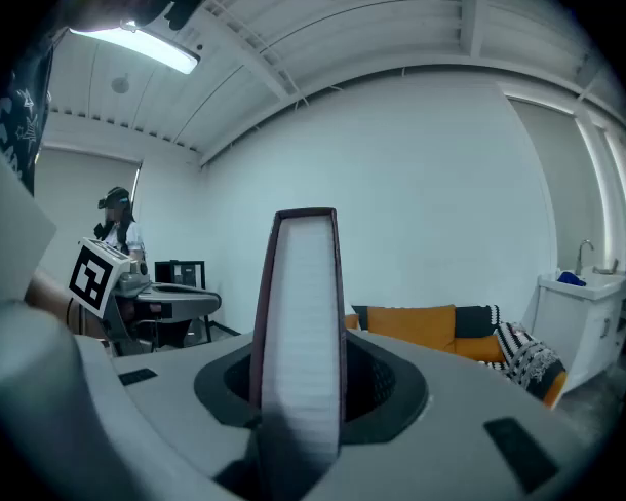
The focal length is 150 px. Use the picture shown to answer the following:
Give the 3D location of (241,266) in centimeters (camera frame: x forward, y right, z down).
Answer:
(168.2, -82.0, 18.2)

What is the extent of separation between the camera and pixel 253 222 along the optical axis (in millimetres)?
1598

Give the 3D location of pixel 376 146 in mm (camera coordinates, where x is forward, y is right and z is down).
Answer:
(1027, 489, -807)

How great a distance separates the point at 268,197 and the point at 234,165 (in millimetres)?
909

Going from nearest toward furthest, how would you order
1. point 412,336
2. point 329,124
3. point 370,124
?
1. point 412,336
2. point 370,124
3. point 329,124

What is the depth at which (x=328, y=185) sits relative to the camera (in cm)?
120.6

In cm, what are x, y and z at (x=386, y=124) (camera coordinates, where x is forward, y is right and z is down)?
(97.8, 58.8, -100.6)

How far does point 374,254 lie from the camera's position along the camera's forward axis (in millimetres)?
1036

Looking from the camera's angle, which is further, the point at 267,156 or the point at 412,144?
the point at 267,156

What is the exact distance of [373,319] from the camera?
87.7 cm

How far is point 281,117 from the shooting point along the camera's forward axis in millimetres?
1481

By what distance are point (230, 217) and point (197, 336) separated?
1587 mm

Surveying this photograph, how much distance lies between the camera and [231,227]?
1.791m

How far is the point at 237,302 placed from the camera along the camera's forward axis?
5.657 feet

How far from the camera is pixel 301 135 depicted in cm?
134.7

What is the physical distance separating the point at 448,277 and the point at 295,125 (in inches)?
75.79

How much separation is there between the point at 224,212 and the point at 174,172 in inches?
46.02

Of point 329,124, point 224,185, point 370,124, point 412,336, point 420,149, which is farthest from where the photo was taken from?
point 224,185

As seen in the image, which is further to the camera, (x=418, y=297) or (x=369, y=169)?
(x=369, y=169)

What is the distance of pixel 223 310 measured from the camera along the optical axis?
188.7 centimetres

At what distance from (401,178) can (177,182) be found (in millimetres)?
2904

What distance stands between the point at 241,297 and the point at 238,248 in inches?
22.47

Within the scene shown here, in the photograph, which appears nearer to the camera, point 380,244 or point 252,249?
point 380,244
